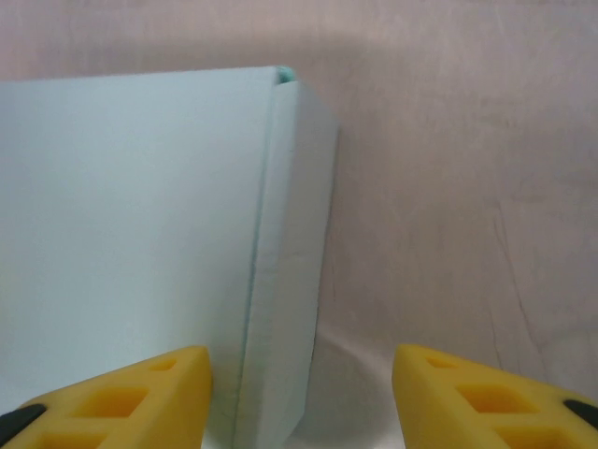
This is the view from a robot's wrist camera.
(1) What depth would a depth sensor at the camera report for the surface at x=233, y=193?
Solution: 9.4 centimetres
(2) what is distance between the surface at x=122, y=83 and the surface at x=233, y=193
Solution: 5.3 centimetres
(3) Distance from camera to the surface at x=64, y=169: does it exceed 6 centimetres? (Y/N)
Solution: Y
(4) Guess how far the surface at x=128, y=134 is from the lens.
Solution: 10.8 centimetres
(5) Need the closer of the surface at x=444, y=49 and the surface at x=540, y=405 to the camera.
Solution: the surface at x=540, y=405
